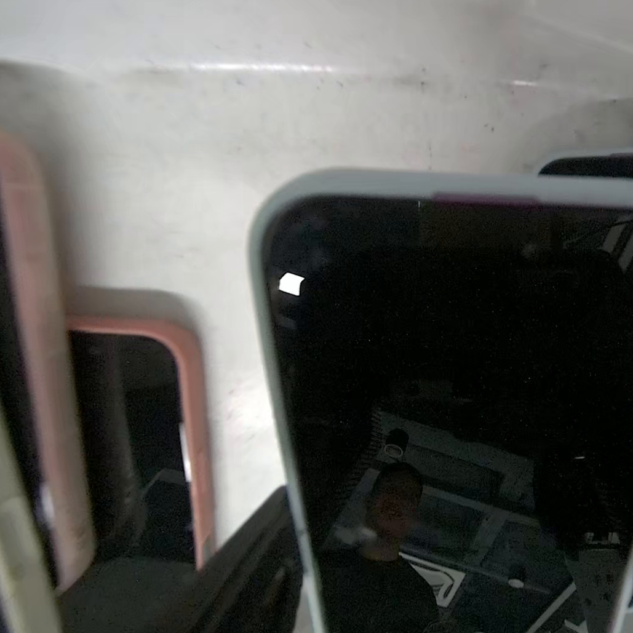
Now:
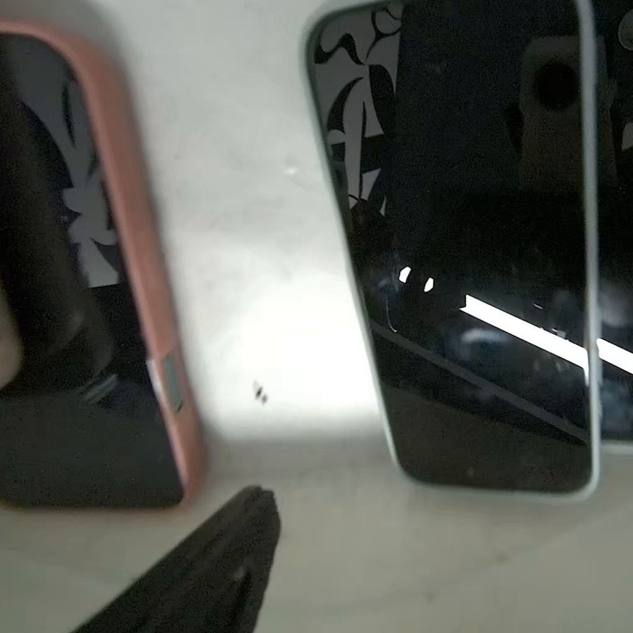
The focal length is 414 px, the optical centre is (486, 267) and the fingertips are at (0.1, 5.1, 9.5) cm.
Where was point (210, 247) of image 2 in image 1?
[247, 452]
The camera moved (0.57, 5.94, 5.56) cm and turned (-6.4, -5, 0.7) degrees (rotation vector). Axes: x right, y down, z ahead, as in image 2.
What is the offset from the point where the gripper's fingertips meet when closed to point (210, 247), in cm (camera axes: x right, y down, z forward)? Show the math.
Match in image 1: (247, 452)
Lens distortion: small, but non-square pixels can throw off triangulation
Estimated depth: about 13.2 cm
Right of the camera = (x - centre x) * depth / focal length = (210 - 486) * 13.2 / 414 = -8.8 cm
Down from the camera = (y - centre y) * depth / focal length = (247 - 267) * 13.2 / 414 = -0.6 cm
Offset = (right, down, depth) - fingertips = (-8.8, -0.6, 13.2) - (0.1, 5.1, 9.5) = (-8.9, -5.7, 3.7) cm
Between the fingers? no
